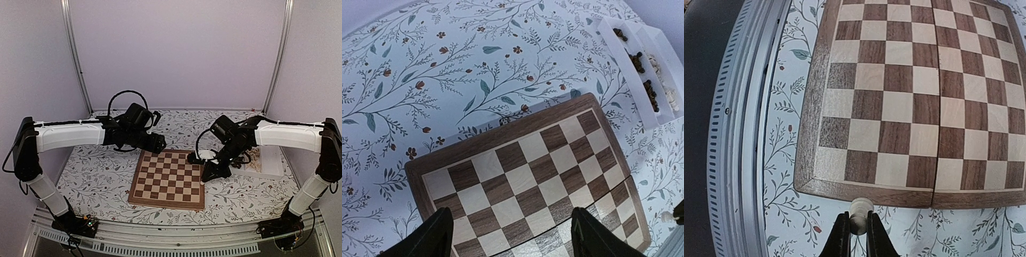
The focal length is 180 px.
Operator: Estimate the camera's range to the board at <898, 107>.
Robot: approx. 174 millimetres
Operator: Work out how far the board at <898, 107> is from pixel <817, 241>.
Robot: approx. 183 millimetres
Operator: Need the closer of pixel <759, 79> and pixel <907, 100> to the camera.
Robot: pixel <907, 100>
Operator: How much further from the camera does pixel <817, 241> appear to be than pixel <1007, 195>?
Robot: approx. 48 millimetres
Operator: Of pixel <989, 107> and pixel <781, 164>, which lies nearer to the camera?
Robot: pixel <989, 107>
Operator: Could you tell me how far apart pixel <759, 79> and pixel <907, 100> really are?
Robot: approx. 205 millimetres
